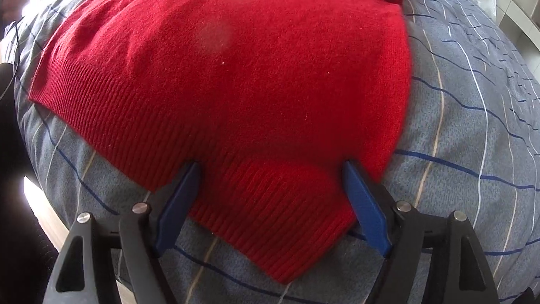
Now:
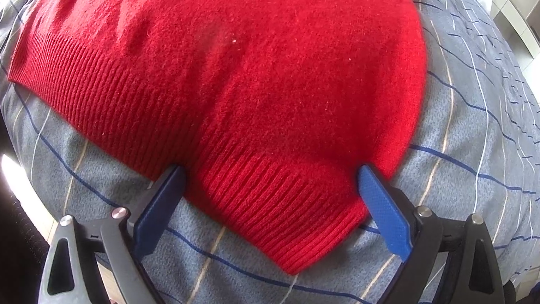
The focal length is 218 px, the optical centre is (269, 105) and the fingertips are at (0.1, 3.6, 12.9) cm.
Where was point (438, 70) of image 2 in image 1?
[426, 75]
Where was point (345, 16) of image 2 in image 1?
[325, 34]
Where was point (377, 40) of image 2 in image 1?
[358, 53]
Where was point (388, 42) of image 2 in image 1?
[370, 54]
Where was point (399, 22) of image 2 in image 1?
[382, 34]
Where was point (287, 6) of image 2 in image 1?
[270, 30]
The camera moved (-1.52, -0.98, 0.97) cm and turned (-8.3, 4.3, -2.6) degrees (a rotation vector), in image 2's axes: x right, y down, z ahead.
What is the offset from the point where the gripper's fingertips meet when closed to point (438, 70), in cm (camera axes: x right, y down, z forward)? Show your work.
Match in image 1: (426, 75)
Lens distortion: too large to triangulate
Depth ≈ 11.6 cm
Right of the camera ≈ 11.7 cm
Down from the camera ≈ -2.5 cm
Offset = (right, down, depth) − fingertips = (11.7, -2.5, 11.6) − (0.1, 3.6, 12.9) = (11.6, -6.1, -1.3) cm
Between the fingers? no
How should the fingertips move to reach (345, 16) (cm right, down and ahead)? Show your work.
Match in image 1: (325, 34)
Lens distortion: too large to triangulate
Depth ≈ 11.4 cm
Right of the camera ≈ 4.4 cm
Down from the camera ≈ -5.2 cm
Offset = (right, down, depth) − fingertips = (4.4, -5.2, 11.4) − (0.1, 3.6, 12.9) = (4.3, -8.8, -1.5) cm
Between the fingers? no
